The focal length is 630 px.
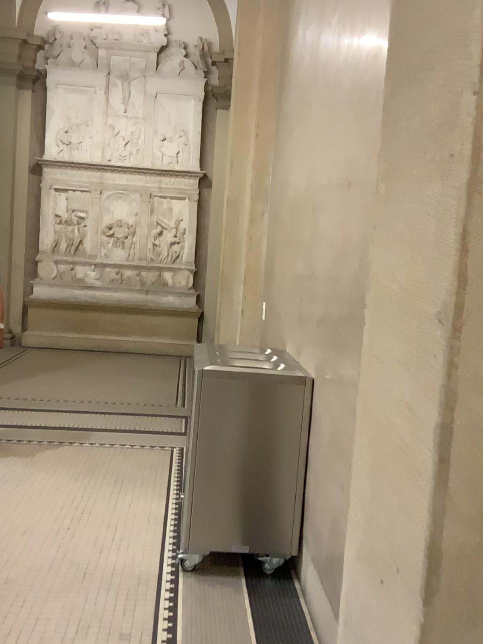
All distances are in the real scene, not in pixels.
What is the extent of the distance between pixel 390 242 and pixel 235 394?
171cm

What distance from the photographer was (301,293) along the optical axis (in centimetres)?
381

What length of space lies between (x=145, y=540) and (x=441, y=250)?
2714 millimetres

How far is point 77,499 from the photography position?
152 inches

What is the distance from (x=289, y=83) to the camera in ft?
14.5

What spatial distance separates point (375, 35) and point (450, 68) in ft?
4.98

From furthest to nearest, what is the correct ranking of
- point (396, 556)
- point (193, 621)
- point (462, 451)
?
1. point (193, 621)
2. point (396, 556)
3. point (462, 451)

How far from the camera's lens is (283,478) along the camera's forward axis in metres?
3.10

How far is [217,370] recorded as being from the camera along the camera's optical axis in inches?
120

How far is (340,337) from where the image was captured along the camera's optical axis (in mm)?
2611

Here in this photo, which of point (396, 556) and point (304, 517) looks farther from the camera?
point (304, 517)

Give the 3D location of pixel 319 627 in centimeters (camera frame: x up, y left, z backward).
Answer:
(-104, -26, -217)

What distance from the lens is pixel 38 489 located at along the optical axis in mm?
3956

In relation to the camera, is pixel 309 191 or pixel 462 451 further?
pixel 309 191

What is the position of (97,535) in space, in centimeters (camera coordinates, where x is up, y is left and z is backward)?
(-114, 77, -341)

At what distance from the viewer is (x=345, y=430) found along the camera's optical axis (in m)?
2.42

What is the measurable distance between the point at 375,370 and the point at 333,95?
6.19 ft

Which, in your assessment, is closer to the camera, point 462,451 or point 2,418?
point 462,451

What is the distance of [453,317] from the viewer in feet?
3.70

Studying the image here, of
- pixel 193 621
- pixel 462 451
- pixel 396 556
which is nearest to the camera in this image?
pixel 462 451

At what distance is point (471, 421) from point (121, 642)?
6.37 ft

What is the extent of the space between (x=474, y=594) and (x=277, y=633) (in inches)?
66.6

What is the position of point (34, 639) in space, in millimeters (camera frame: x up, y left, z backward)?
(-1232, 801, -2472)
